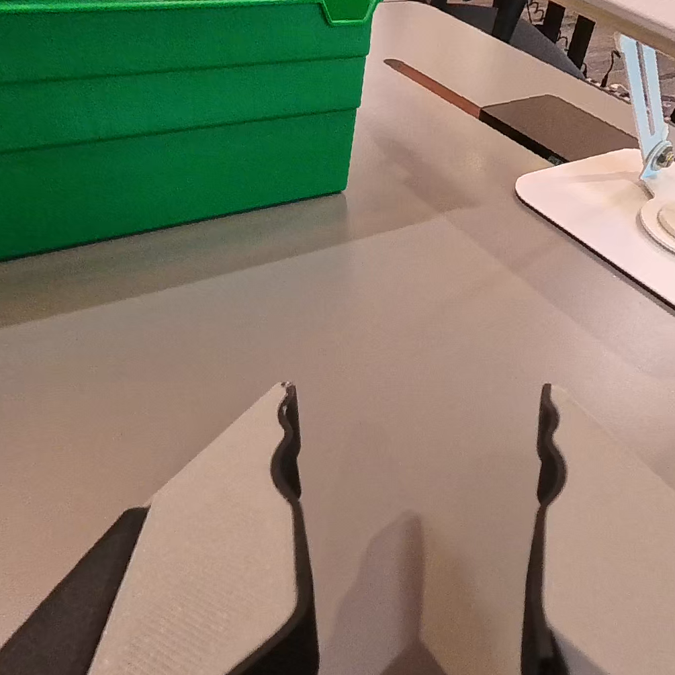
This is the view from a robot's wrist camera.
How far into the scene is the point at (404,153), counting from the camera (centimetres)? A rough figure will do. 42 centimetres
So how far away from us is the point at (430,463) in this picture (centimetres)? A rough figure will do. 21 centimetres
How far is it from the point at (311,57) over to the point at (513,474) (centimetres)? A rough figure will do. 23 centimetres
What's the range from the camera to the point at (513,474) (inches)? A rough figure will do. 8 inches
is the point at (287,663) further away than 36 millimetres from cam yes
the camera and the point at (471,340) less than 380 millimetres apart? yes
